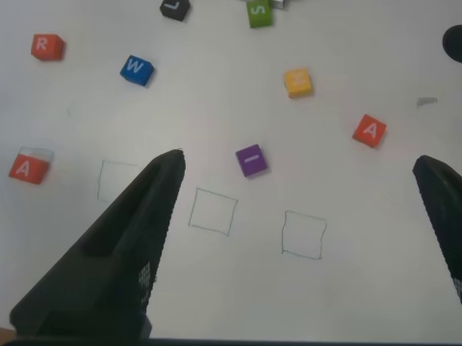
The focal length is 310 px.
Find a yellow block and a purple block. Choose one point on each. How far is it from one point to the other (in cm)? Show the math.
Yellow block: pixel (297, 81), depth: about 39.2 cm
Purple block: pixel (250, 158), depth: about 37.2 cm
Gap in the image plane: about 11.3 cm
Depth gap = 39.2 - 37.2 = 2.0 cm
Straight-line distance = sqrt(gap in the image plane^2 + depth gap^2) = sqrt(11.3^2 + 2.0^2) = 11.5 cm
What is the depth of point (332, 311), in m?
0.353
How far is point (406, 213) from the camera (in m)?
0.375
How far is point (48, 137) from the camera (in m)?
0.395
